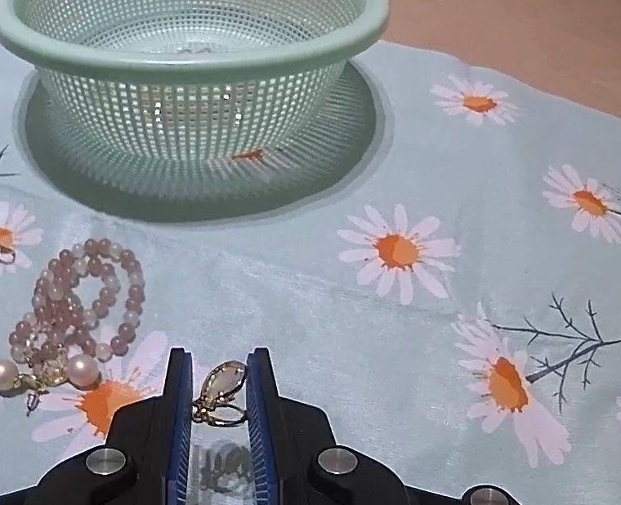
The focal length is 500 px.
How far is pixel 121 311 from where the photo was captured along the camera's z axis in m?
0.182

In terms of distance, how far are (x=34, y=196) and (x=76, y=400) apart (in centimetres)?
10.9

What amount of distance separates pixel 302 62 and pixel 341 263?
8.3 centimetres

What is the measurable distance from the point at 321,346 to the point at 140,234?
9.0cm

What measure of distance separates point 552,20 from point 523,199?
35.8 centimetres

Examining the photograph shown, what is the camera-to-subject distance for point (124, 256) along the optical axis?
198mm

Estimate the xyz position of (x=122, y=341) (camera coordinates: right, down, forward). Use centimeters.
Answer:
(-6.8, 3.3, 17.3)

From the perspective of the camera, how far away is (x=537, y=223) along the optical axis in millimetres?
238

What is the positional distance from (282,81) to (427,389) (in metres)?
0.133

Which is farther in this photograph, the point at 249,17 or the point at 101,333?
the point at 249,17

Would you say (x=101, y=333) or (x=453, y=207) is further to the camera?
(x=453, y=207)

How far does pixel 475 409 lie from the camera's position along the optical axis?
0.174 meters

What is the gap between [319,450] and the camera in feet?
0.274

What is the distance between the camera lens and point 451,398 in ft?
0.576

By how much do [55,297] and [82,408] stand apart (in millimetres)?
51

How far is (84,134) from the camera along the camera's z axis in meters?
0.229

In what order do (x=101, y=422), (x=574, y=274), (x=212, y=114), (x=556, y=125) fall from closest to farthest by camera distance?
(x=101, y=422) < (x=212, y=114) < (x=574, y=274) < (x=556, y=125)

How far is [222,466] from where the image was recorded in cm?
14.9

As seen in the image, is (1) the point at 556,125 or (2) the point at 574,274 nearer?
(2) the point at 574,274

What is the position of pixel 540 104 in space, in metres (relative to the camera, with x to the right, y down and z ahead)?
(0.166, -0.100, 0.318)

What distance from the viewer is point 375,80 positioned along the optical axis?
12.11 inches

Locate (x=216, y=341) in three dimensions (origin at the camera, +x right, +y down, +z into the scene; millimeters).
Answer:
(-34, 33, 180)

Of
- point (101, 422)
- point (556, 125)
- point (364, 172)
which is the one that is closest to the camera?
point (101, 422)
